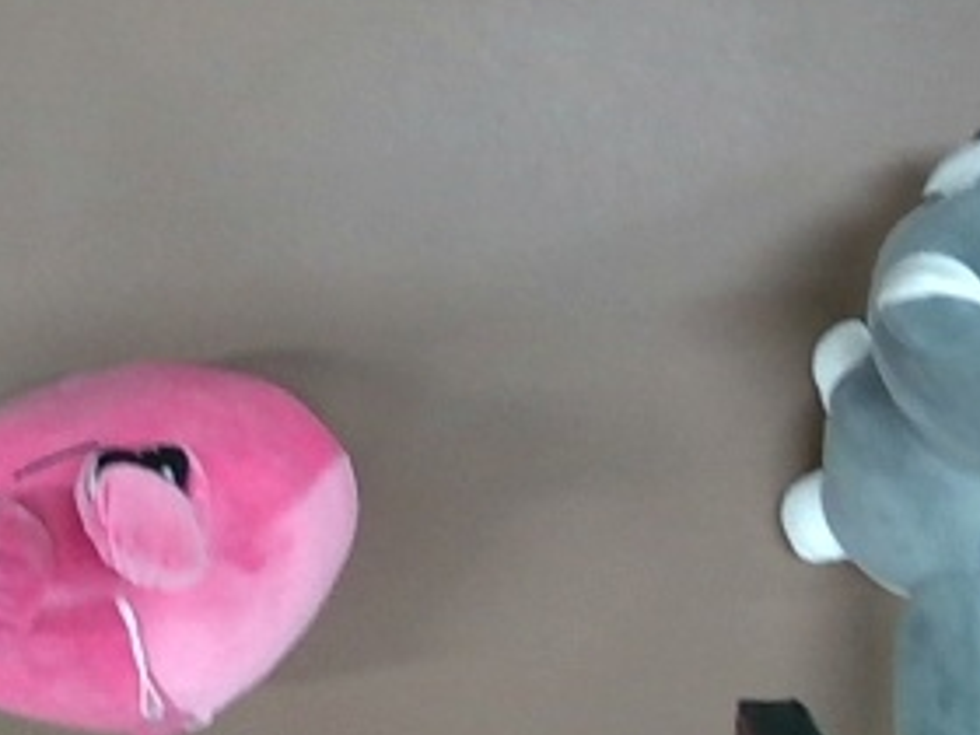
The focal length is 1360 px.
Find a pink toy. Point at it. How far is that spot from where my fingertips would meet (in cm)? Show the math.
Where the fingertips would meet: pixel (339, 729), depth ≈ 16.4 cm
Pink toy: pixel (127, 537), depth ≈ 45.3 cm
Ahead = object depth − fingertip depth = 45.3 − 16.4 = 28.9 cm
Right of the fingertips ≈ -9.0 cm
Down from the fingertips ≈ 4.1 cm
Straight-line distance = √(ahead² + right² + down²) = √(28.9² + (-9.0)² + 4.1²) = 30.5 cm
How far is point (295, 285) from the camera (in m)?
0.635
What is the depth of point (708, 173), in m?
0.636
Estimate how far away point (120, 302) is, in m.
0.633
